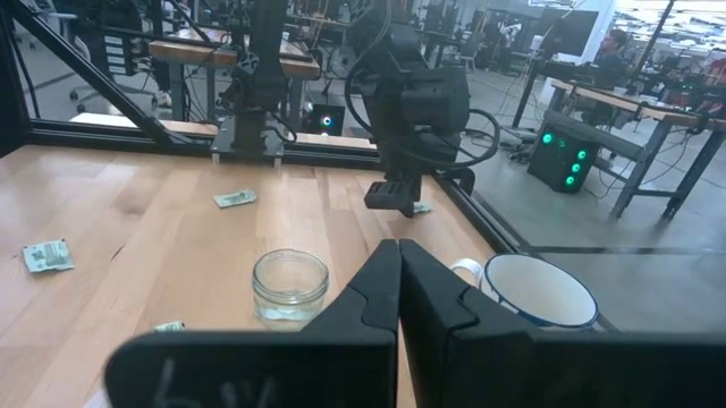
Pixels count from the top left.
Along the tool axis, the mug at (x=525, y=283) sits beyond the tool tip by 17.1 centimeters.
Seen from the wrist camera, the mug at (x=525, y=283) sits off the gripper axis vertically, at 11.6 centimeters down.
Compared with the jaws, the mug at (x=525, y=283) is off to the right.
